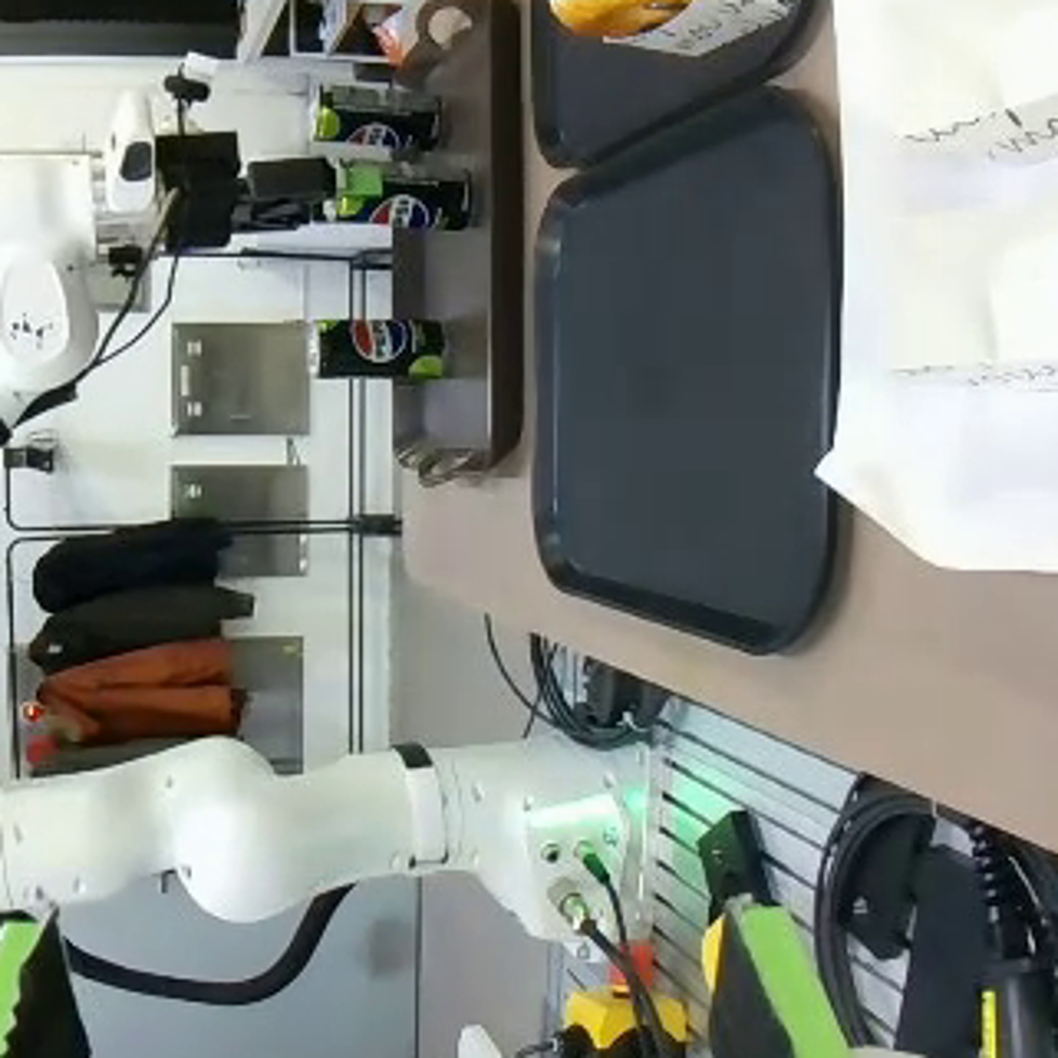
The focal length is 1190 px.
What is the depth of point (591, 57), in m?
0.698
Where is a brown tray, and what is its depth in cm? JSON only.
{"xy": [453, 278], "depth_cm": 98.7}
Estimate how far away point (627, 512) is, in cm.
69.4
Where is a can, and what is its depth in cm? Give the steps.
Location: (351, 347)
Endpoints: (314, 349), (446, 349)
Size in pixels = 446 - 314 = 132 px
Real size ≈ 11.3 cm
Distance from the camera = focal length · real size / size in pixels = 1190 · 11.3 / 132 = 101.9 cm
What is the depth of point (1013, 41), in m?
0.309
